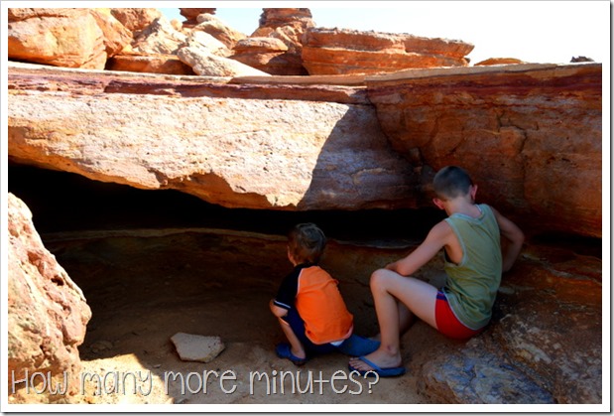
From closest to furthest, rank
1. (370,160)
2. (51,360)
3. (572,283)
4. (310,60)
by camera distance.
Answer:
(51,360) < (572,283) < (370,160) < (310,60)

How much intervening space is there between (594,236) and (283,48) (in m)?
6.09

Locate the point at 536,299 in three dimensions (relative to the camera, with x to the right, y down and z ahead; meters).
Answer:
(1.22, 0.49, 2.98)

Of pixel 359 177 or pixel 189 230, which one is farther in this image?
pixel 189 230

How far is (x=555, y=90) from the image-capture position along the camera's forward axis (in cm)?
288

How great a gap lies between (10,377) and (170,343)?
3.65ft

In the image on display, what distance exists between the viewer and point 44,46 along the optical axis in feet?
16.8

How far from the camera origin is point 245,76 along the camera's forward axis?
3627 millimetres

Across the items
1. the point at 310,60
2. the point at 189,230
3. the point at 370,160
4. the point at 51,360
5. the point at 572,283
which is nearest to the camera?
the point at 51,360

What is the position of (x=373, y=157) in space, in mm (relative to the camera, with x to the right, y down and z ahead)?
(415, -316, 3488)

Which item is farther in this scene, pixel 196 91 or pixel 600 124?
pixel 196 91

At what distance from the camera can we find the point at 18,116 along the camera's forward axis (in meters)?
2.86

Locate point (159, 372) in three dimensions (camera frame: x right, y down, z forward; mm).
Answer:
(-786, 875, 2967)

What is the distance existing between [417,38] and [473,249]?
5.19m

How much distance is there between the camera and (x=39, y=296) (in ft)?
7.76

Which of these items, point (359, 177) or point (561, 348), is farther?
point (359, 177)

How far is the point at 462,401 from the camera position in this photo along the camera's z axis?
2.58 meters

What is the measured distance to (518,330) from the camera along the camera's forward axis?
283 centimetres

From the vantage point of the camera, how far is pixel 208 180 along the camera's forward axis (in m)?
3.08

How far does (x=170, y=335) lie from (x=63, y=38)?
3424 millimetres

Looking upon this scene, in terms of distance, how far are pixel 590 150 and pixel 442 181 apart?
737 millimetres

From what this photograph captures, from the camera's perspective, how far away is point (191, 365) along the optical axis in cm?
306

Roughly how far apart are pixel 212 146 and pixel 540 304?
77.2 inches
